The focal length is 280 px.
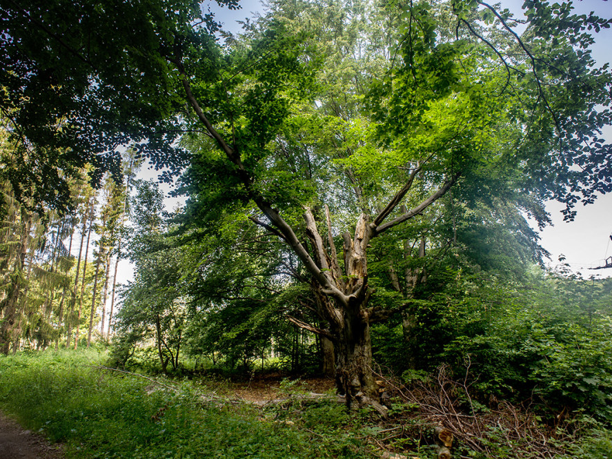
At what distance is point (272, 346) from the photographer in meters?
13.6

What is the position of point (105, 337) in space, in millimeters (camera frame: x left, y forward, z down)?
(10981, 15086, 5923)

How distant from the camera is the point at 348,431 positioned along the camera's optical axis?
4499 millimetres

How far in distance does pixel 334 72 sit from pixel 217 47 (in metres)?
6.30

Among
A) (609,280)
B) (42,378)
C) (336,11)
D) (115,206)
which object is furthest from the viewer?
(609,280)

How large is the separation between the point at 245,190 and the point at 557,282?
539 inches

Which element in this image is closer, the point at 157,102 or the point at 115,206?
the point at 157,102

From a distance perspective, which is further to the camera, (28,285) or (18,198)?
(28,285)

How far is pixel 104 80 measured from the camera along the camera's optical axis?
4.14 m

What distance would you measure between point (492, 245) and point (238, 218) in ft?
24.4

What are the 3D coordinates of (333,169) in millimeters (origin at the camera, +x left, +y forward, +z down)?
(-1016, 10671, -2243)

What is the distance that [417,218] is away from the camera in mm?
9350

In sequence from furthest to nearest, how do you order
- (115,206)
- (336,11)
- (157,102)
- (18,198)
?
1. (115,206)
2. (336,11)
3. (18,198)
4. (157,102)

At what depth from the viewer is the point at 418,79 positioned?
365cm

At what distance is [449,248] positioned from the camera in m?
8.85

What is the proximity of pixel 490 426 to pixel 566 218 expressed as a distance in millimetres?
3086

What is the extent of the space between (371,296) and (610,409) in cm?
427

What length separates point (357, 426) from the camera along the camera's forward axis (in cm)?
465

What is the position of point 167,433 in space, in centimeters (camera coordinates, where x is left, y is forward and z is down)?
(212, 425, 312)

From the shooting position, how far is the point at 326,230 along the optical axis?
976 centimetres

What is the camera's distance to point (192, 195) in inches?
243

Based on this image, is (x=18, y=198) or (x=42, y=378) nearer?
(x=18, y=198)

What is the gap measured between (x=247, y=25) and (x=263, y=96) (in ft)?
8.04
